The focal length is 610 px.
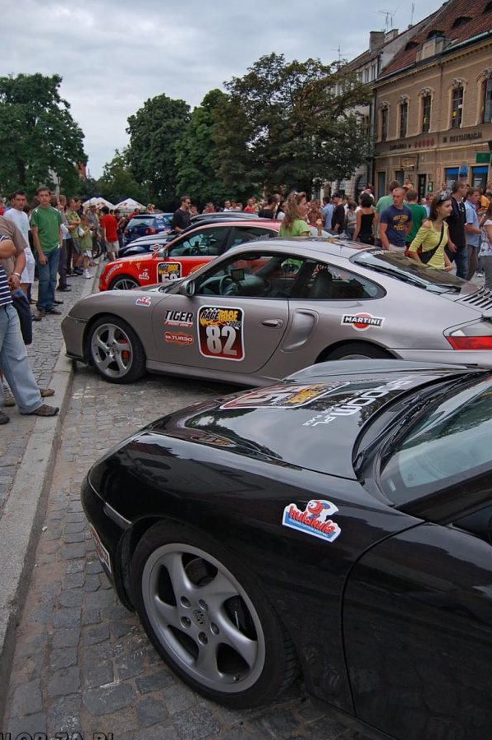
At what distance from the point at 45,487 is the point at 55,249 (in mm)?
6634

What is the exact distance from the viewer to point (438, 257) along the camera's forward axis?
328 inches

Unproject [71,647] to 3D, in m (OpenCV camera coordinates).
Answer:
(-0.74, 1.17, 2.58)

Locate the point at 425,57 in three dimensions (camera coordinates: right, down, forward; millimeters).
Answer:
(11349, -19669, 38496)

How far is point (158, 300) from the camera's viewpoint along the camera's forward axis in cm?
589

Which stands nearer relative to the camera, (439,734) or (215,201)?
(439,734)

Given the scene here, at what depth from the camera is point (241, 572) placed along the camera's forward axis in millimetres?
1996

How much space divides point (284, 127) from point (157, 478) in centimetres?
4087

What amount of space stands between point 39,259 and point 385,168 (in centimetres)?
3996

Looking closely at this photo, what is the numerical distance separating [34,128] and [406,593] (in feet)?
204

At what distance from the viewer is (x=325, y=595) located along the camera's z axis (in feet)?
5.87

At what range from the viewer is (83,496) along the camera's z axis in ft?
8.86

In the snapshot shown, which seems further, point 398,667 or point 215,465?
point 215,465

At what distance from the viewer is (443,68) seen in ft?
121

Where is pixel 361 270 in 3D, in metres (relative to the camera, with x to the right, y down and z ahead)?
(0.96, -0.82, 5.04)

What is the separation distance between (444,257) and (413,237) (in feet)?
4.22

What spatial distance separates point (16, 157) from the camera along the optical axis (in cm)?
5550

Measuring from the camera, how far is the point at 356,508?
71.7 inches

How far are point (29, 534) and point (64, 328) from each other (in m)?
3.58

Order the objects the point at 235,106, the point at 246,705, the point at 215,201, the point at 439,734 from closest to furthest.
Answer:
the point at 439,734
the point at 246,705
the point at 235,106
the point at 215,201

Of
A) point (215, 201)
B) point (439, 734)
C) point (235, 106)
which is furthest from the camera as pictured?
point (215, 201)

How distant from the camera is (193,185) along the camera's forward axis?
51489 millimetres
